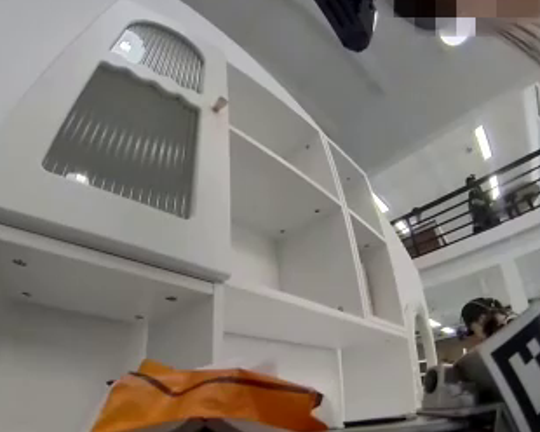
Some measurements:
What's the z-distance of point [25, 398] from the camera (inches)? Format: JSON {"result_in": 8.0}
How far from the camera would you say point [143, 216] is (inches)? Format: JSON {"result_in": 10.1}
What's the range from the camera to point [286, 178] (inches)? Format: JSON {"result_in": 24.8}
